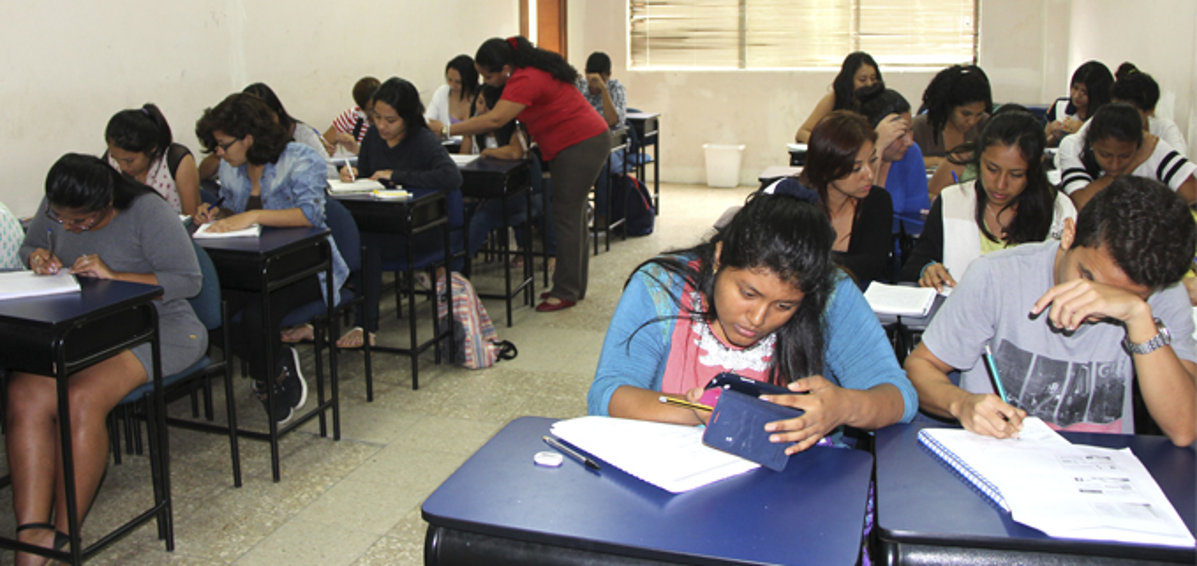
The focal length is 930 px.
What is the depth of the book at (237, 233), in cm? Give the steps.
Edges: (195, 231), (260, 231)
Real span parallel to the image plane ≈ 22.3 cm
Apparent span = 260 − 195 = 65 px
Distance from the camera = focal length × real span ÷ apparent span = 930 × 22.3 ÷ 65 = 319.1 cm
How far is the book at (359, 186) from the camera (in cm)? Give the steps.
Edges: (329, 186), (384, 186)
Real span parallel to the image plane ≈ 23.9 cm
Apparent span = 384 − 329 = 55 px
Distance from the camera = focal length × real span ÷ apparent span = 930 × 23.9 ÷ 55 = 404.1 cm
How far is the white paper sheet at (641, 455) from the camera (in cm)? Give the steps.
Edges: (568, 443), (755, 463)
Real span parallel to the image plane ≈ 29.7 cm
Apparent span = √((755 − 568)² + (463 − 443)²) = 188 px
Distance from the camera = focal length × real span ÷ apparent span = 930 × 29.7 ÷ 188 = 146.9 cm
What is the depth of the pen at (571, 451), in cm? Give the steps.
Edges: (542, 436), (600, 469)
Real span parallel to the image plane ≈ 10.7 cm
Apparent span = √((600 − 542)² + (469 − 436)²) = 67 px
Distance from the camera = focal length × real span ÷ apparent span = 930 × 10.7 ÷ 67 = 148.5 cm
